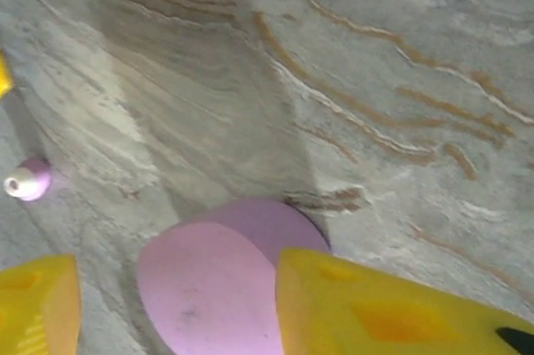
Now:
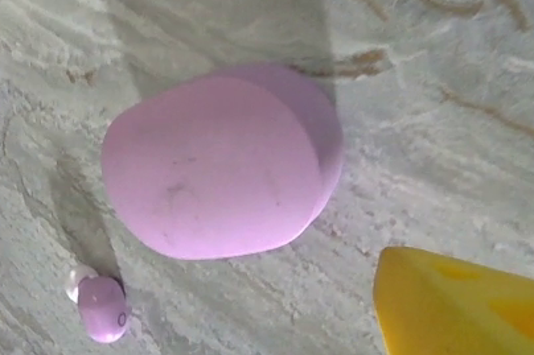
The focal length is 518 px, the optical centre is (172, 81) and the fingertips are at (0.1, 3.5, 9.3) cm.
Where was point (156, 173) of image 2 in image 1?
[174, 298]
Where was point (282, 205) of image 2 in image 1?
[269, 337]
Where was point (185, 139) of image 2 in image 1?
[191, 272]
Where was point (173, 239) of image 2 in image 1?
out of view
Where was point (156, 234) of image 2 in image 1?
[182, 349]
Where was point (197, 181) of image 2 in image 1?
[203, 309]
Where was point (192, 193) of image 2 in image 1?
[200, 319]
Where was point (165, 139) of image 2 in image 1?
[177, 270]
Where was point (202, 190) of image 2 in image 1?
[208, 317]
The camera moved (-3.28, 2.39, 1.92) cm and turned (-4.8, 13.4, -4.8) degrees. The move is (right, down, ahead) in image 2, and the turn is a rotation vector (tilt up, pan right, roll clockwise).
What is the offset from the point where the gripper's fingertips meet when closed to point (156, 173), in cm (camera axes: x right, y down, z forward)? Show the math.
Same point in image 1: (174, 298)
Lens distortion: small
With the camera's turn undone = (174, 298) rotated by (4.8, -13.4, 4.8) degrees = (36, 249)
Disparity in x = 36 - 156 = -120 px
Pixels from centre = 36 - 172 = -136 px
Depth = (focal length * move right - pixels from centre * move ahead) / disparity = (518 * (-3.28) - (-136) * 1.92) / (-120) = (-1699.04 - (-261.12)) / (-120) = -1437.92 / (-120) = 12.0 cm
Right of the camera = (x - centre x) * depth / focal length = (156 - 172) * 12.0 / 518 = -0.4 cm
Down from the camera = (y - centre y) * depth / focal length = (173 - 81) * 12.0 / 518 = 2.1 cm
From the fingertips = (right, down, depth) - fingertips = (-0.4, 2.1, 12.0) - (0.1, 3.5, 9.3) = (-0.5, -1.4, 2.7) cm
Would closing now pinch that exact spot? no
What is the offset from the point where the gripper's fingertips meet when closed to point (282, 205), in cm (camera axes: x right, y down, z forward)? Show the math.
Same point in image 1: (269, 337)
Lens distortion: small
With the camera's turn undone = (269, 337) rotated by (4.8, -13.4, 4.8) degrees = (127, 284)
Disparity in x = 127 - 282 = -155 px
Pixels from centre = 127 - 172 = -45 px
Depth = (focal length * move right - pixels from centre * move ahead) / disparity = (518 * (-3.28) - (-45) * 1.92) / (-155) = (-1699.04 - (-86.4)) / (-155) = -1612.64 / (-155) = 10.4 cm
Right of the camera = (x - centre x) * depth / focal length = (282 - 172) * 10.4 / 518 = 2.2 cm
Down from the camera = (y - centre y) * depth / focal length = (205 - 81) * 10.4 / 518 = 2.5 cm
From the fingertips = (right, down, depth) - fingertips = (2.2, 2.5, 10.4) - (0.1, 3.5, 9.3) = (2.1, -1.0, 1.1) cm
Would closing now pinch that exact spot? maybe
